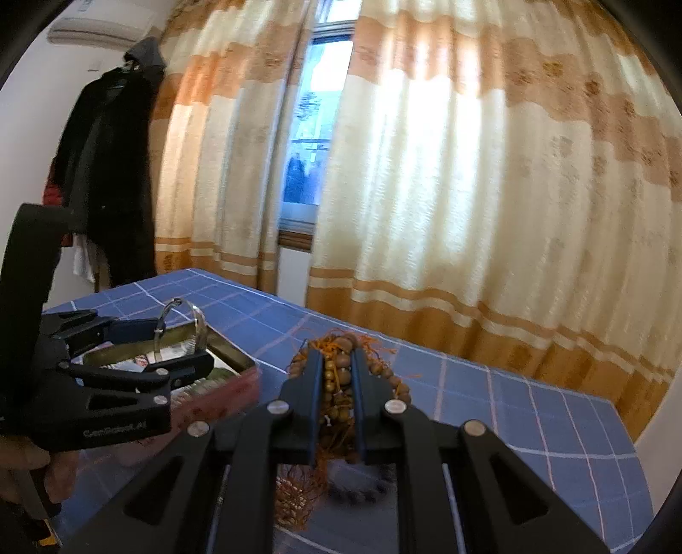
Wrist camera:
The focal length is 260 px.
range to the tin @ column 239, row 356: 302 millimeters.
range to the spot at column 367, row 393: 83 millimeters.
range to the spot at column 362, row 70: 634 millimeters.
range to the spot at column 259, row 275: 955 millimeters.
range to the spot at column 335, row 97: 896 millimeters.
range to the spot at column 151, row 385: 108 millimeters.
